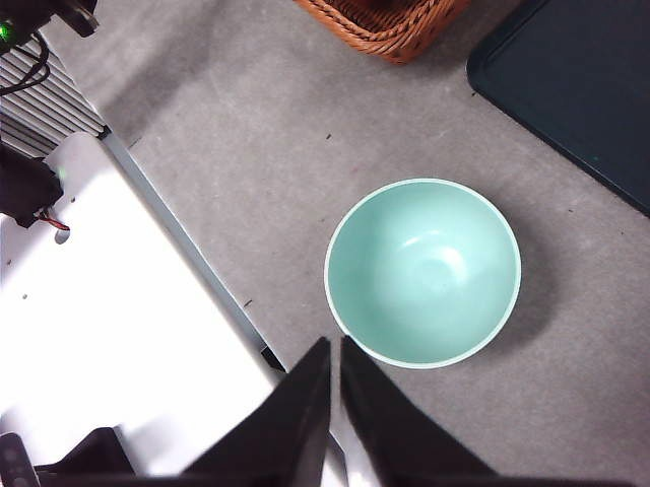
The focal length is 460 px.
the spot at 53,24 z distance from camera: 568mm
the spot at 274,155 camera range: 405mm
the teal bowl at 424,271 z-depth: 328mm
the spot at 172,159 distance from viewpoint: 440mm
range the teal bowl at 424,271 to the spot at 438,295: 20mm
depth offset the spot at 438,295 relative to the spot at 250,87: -117mm
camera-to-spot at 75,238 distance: 443mm
